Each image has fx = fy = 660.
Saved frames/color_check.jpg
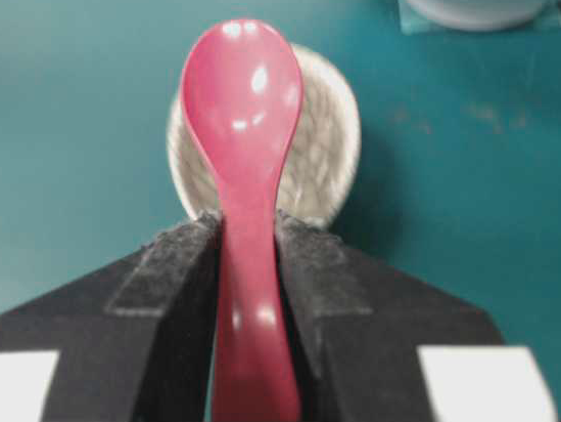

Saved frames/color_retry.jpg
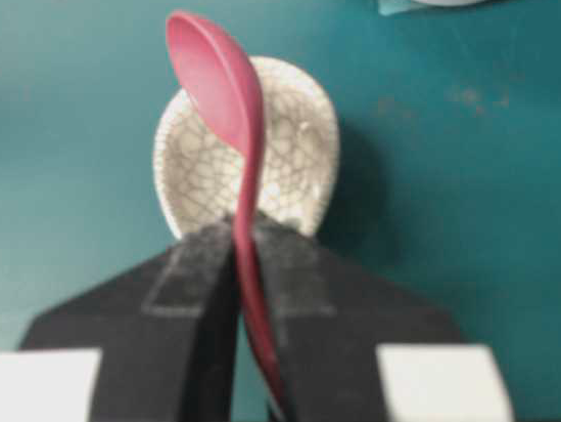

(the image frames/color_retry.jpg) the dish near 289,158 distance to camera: 23 cm
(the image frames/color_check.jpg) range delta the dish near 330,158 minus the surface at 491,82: -4 cm
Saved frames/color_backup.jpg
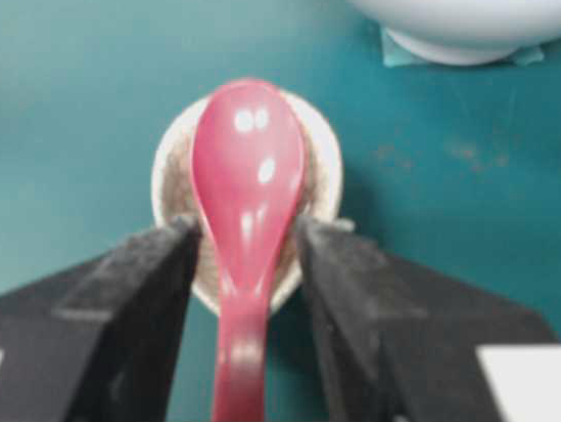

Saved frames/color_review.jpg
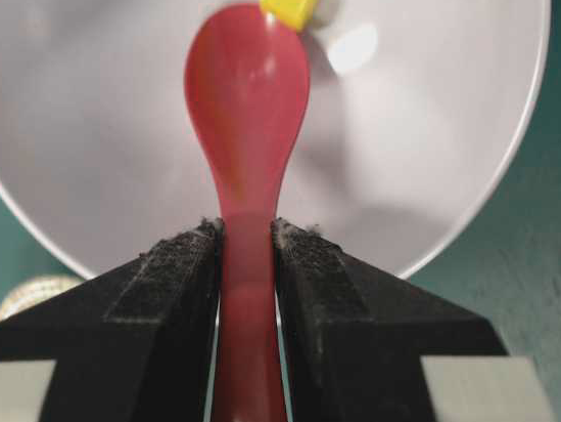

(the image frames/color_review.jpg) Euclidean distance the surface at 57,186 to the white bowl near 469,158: 12 cm
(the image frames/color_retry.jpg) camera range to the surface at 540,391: 19 cm
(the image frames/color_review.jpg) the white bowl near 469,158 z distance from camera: 17 cm
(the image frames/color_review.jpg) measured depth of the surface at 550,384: 25 cm
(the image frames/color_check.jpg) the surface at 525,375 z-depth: 7 cm
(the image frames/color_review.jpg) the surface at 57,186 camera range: 19 cm
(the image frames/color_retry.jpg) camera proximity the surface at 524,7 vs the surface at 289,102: the surface at 289,102
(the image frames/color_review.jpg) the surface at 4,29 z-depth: 19 cm
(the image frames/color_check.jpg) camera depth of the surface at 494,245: 22 cm
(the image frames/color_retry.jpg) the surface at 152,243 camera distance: 24 cm
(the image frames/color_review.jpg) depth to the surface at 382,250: 18 cm
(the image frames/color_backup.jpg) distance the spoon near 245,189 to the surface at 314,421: 7 cm
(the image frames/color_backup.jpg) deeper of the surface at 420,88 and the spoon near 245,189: the surface at 420,88
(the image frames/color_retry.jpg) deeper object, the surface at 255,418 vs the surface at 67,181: the surface at 67,181
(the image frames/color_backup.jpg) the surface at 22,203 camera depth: 24 cm
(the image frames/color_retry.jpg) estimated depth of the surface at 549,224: 22 cm
